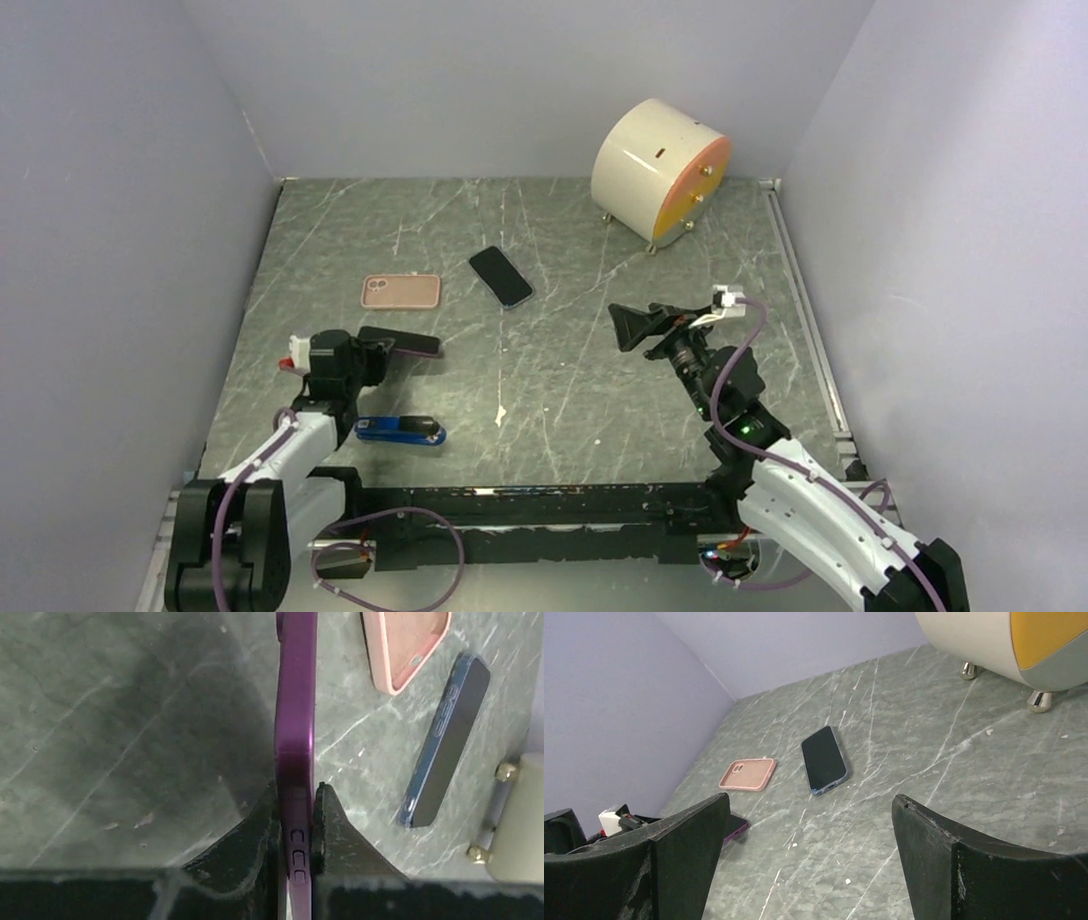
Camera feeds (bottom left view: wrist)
Depth reading at the purple case at (297, 691), in inches? Roughly is fine. Number only.

4

Estimate how far from the lens point (26, 723) is. Report lengths in inches. Roughly is fine. Number only.

5

In this picture, how far from the camera is point (350, 795), in inches? Roughly is fine. Number only.

11

